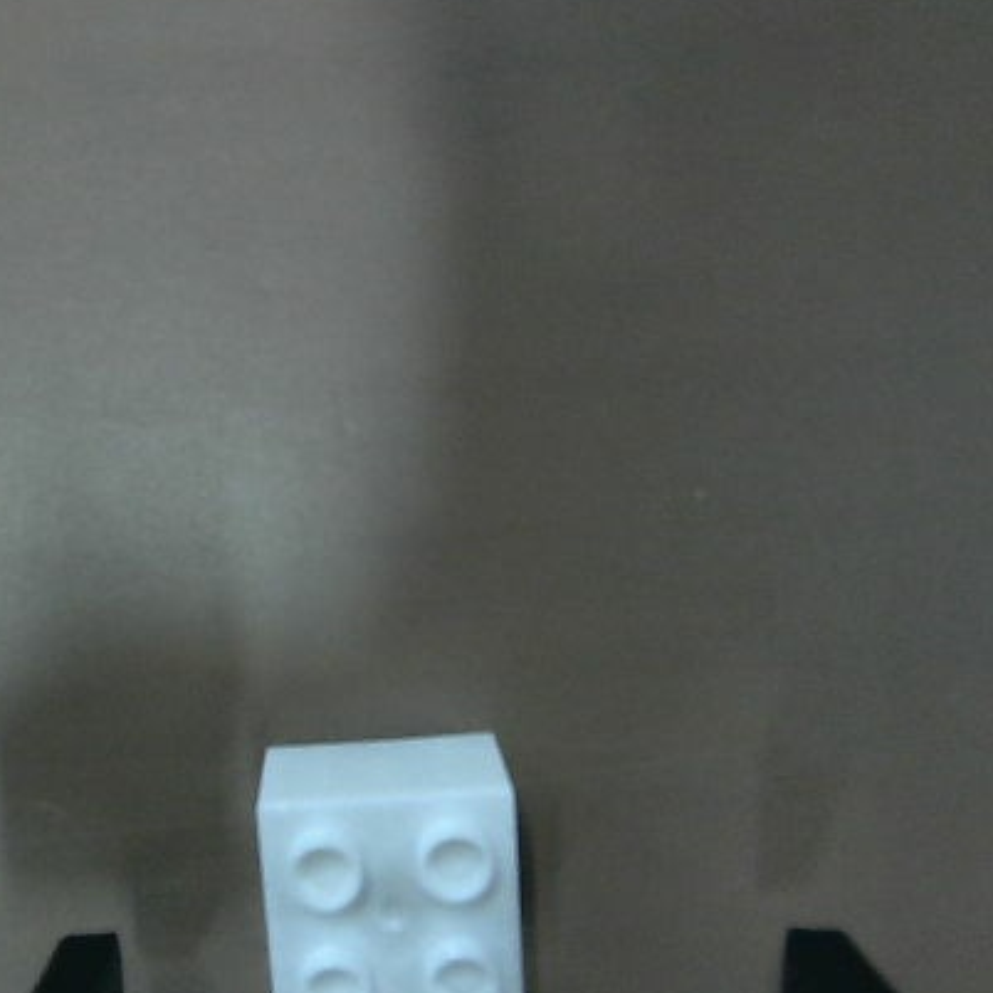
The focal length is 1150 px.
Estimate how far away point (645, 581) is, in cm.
15.5
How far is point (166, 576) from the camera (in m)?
0.153
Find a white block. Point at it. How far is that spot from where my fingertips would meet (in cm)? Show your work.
Where the fingertips would meet: at (458, 951), depth ≈ 16.0 cm
White block: at (389, 838), depth ≈ 14.3 cm
Ahead = object depth − fingertip depth = 14.3 − 16.0 = -1.7 cm
Right of the fingertips ≈ -1.0 cm
Down from the fingertips ≈ -2.0 cm
Straight-line distance = √(ahead² + right² + down²) = √((-1.7)² + (-1.0)² + (-2.0)²) = 2.8 cm
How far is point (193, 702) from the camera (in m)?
0.157
